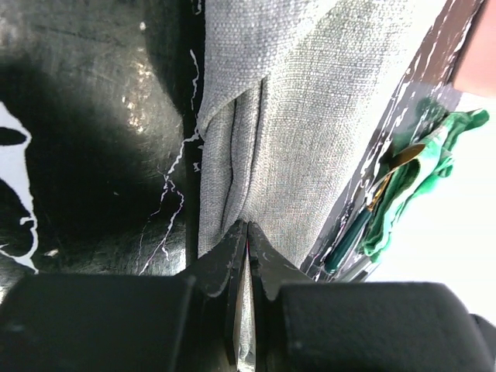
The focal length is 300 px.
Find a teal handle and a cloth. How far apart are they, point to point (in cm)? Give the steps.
Teal handle: at (352, 234), depth: about 34.0 cm
Cloth: at (415, 178), depth: about 39.0 cm
Offset in the image plane: about 11.9 cm
Depth offset = 39.0 - 34.0 = 5.0 cm
Total distance = sqrt(offset in the image plane^2 + depth offset^2) = sqrt(11.9^2 + 5.0^2) = 12.9 cm
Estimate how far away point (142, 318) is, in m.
0.037
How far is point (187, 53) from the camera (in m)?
0.095
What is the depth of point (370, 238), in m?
0.456
